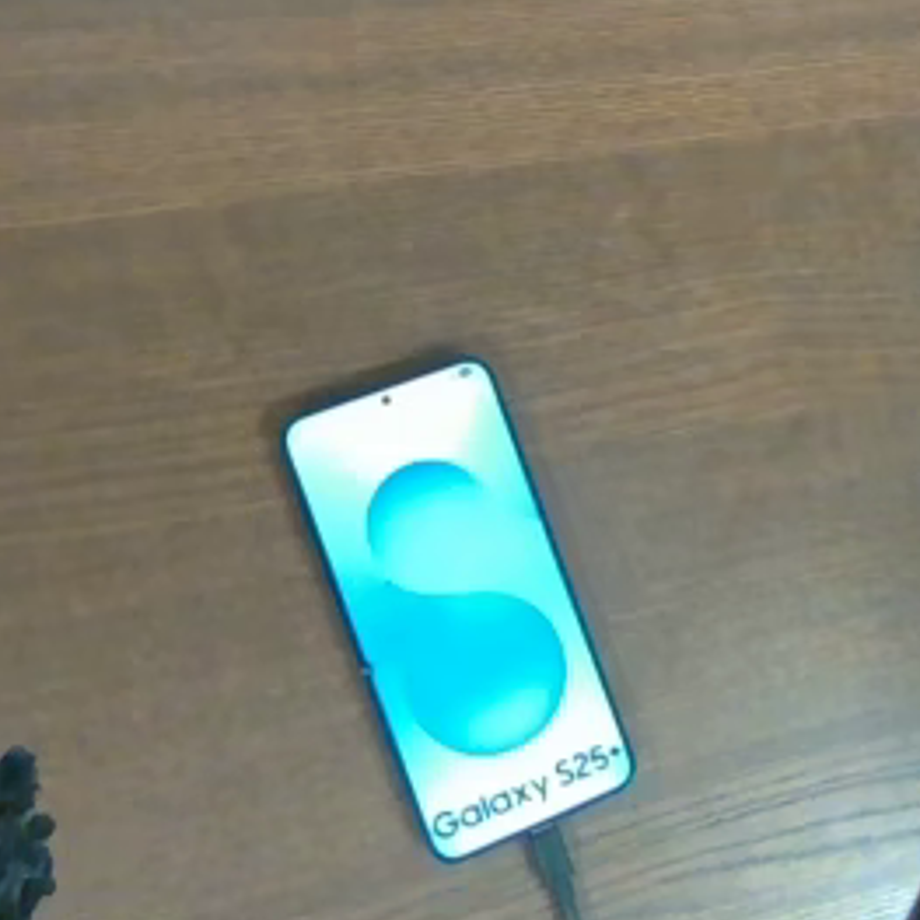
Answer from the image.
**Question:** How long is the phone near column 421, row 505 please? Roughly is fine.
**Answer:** Around 6 inches long.

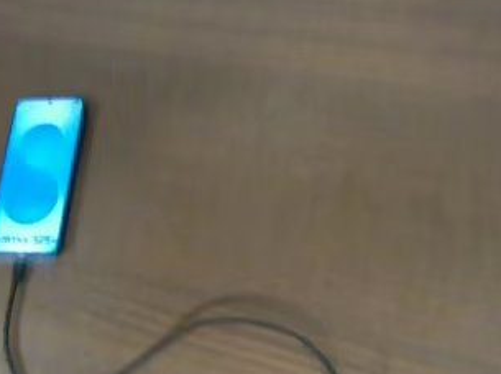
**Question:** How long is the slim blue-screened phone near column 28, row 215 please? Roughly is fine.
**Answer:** Around 6 inches long.

